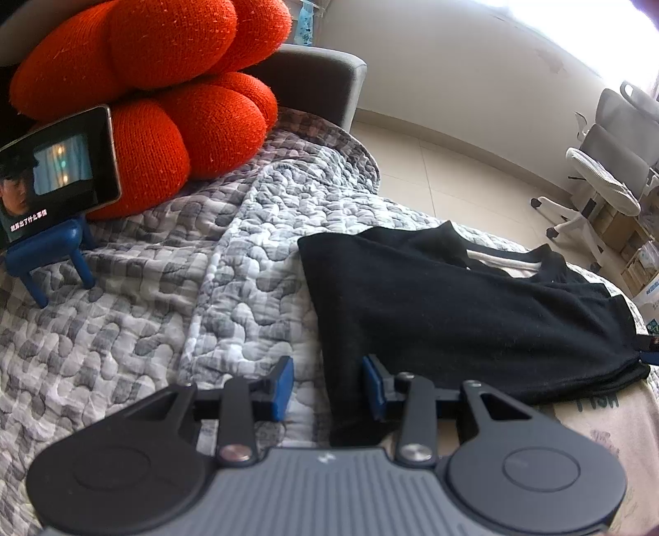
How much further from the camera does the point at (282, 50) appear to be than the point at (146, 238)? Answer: 0.13 meters.
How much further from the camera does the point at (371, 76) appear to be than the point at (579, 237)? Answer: 0.22 meters.
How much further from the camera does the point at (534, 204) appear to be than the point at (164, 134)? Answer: 1.23 meters.
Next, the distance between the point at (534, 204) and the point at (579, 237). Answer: 0.34 meters.
